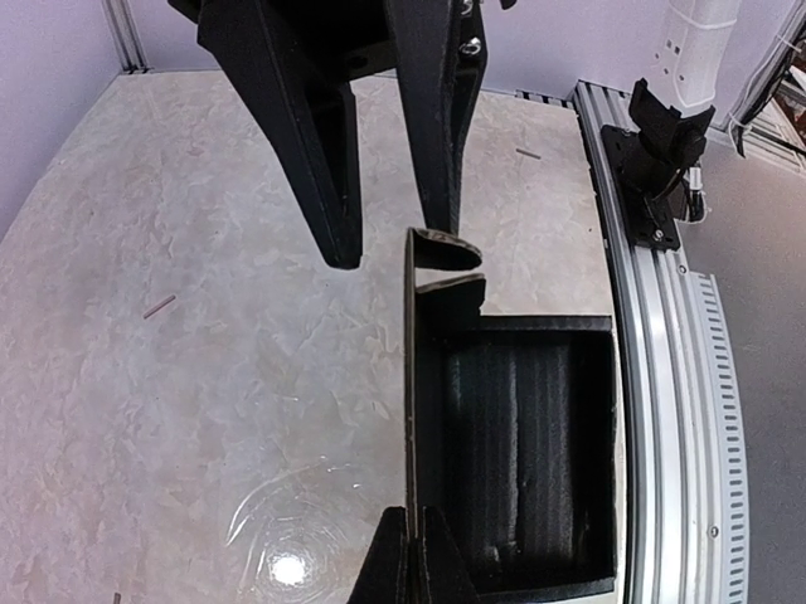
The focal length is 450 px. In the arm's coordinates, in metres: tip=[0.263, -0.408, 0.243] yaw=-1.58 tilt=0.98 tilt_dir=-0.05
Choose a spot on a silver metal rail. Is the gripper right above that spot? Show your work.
Silver metal rail: at (686, 522)
Where the gripper would land: (388, 531)
Gap right in the picture ≈ 0.260 m
Gap up in the picture ≈ -0.023 m (measured in the arm's xy plane; from this camera angle, the point appears above the landing spot)
Picture right, in the arm's axes = (cos(yaw), sin(yaw)) = (cos(-1.58), sin(-1.58)) = (-0.009, -1.000)
Picture up, in the arm's axes = (-sin(yaw), cos(yaw)) = (1.000, -0.009)
Move = gap right × picture right + gap up × picture up = 0.260 × (-0.009, -1.000) + (-0.023) × (1.000, -0.009) = (-0.025, -0.260) m
Target = tip + move = (0.263, -0.408) + (-0.025, -0.260) = (0.238, -0.668) m
Distance to move = √((-0.025)² + (-0.260)²) = 0.261 m
Lined up (within 0.02 m)? 0.261 ≥ 0.02, so no
